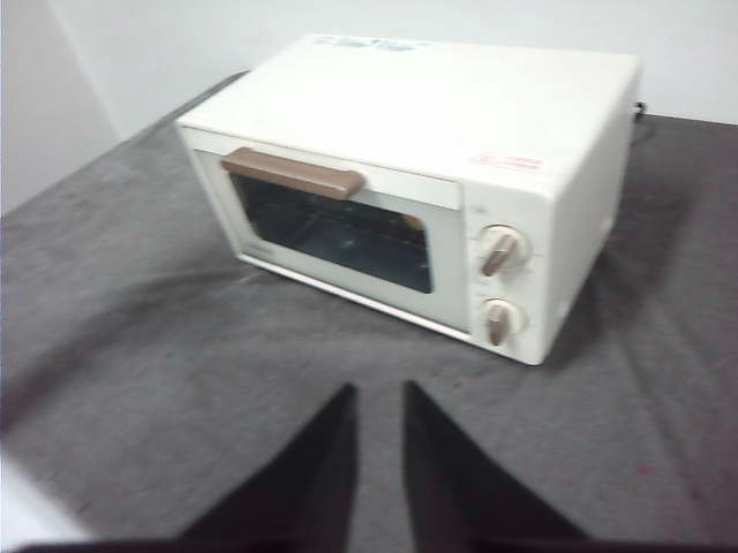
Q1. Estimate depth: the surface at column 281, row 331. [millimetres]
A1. 551 millimeters

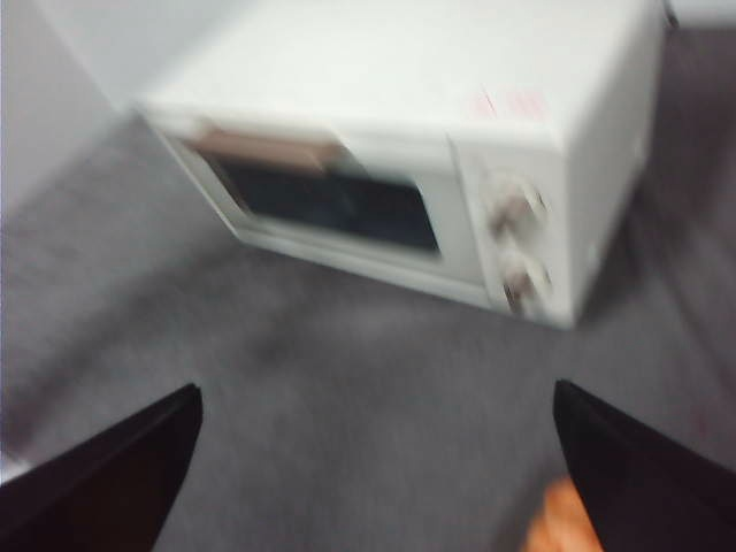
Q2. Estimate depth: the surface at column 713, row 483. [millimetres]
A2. 77 millimeters

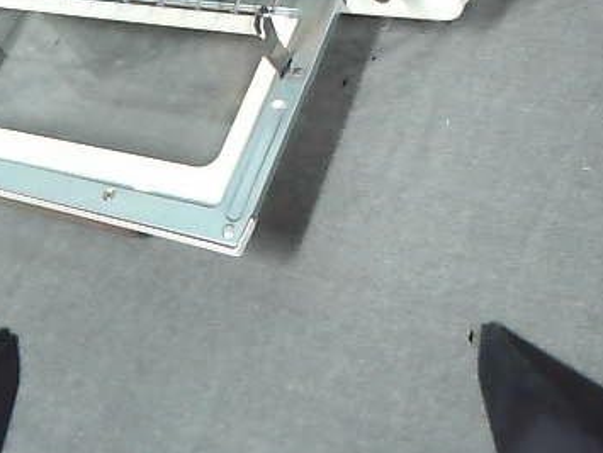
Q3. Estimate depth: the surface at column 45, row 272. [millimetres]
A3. 444 millimeters

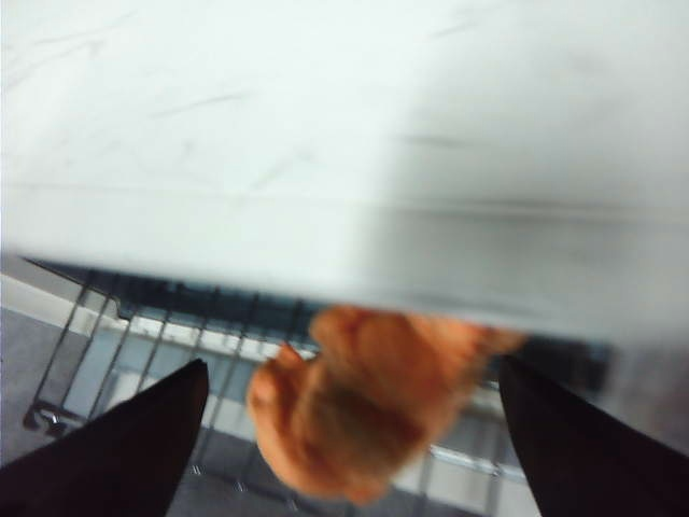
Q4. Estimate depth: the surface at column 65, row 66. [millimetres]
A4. 114 millimeters

